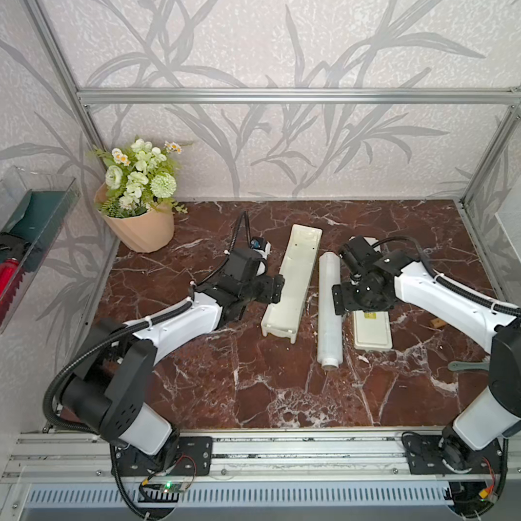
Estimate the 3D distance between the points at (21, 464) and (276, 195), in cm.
95.7
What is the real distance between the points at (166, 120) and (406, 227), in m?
0.808
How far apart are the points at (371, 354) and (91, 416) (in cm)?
64.8
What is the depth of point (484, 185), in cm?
117.7
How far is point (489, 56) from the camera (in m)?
0.906
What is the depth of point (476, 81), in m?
0.957
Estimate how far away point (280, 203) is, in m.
1.235
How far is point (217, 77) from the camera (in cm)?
94.6
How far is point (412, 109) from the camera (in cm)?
102.7
